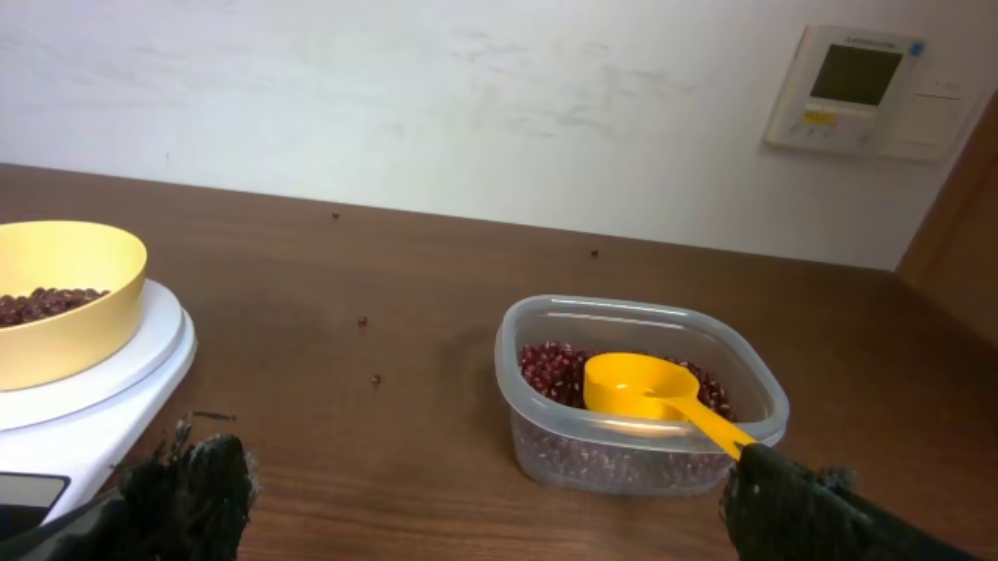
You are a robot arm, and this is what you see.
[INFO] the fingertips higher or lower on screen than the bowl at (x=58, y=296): lower
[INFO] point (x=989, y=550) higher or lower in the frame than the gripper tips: lower
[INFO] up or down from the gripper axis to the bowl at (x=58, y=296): down
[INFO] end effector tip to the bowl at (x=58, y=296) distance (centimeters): 34.3
